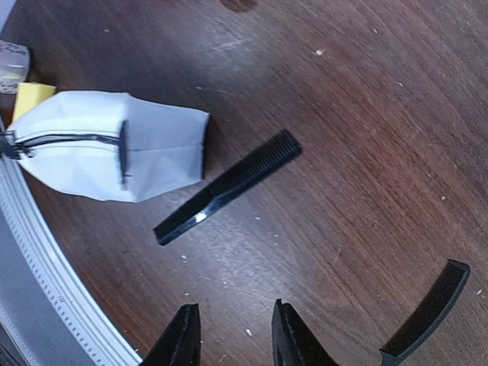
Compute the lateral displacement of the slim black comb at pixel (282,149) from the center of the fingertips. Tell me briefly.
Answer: Just about 0.040 metres to the right.
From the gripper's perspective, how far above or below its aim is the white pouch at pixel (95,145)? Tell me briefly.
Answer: 0.030 metres up in the tool frame.
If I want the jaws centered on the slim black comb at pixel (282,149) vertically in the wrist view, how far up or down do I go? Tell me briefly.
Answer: Just 0.011 metres up.
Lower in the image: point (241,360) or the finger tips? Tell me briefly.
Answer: In the image, point (241,360) appears lower than the finger tips.
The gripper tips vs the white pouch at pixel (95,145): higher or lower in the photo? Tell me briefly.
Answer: The gripper tips are lower in the photo.
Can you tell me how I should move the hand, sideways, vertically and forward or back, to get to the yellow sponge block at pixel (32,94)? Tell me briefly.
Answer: I'd say 0.280 metres to the left, 0.058 metres up and 0.261 metres forward.
